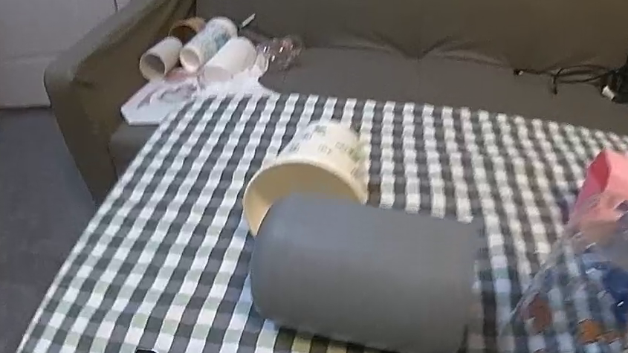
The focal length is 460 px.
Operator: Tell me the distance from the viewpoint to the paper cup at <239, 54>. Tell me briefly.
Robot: 36.5 inches, roughly.
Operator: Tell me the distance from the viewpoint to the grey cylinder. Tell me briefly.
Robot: 7.8 inches, roughly.
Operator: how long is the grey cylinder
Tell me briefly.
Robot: Roughly 4.0 inches.
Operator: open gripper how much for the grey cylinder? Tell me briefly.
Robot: Approximately 2.5 inches.
